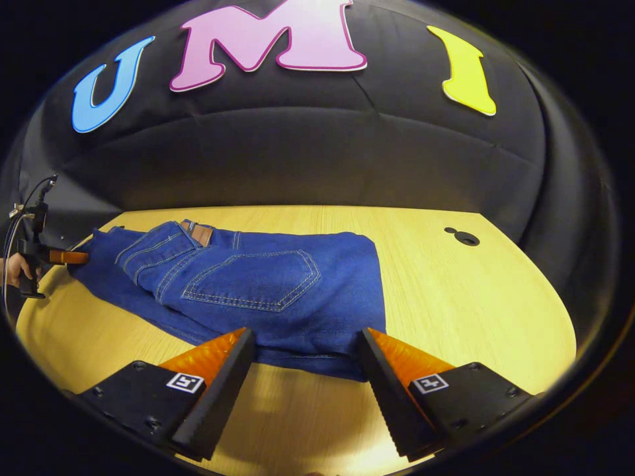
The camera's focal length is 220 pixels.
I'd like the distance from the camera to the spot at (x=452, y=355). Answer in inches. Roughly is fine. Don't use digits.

six inches

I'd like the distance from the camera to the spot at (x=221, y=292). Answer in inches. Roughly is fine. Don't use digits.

six inches

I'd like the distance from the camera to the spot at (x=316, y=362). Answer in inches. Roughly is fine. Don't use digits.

five inches

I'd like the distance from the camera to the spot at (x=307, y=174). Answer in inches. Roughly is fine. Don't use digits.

fifteen inches

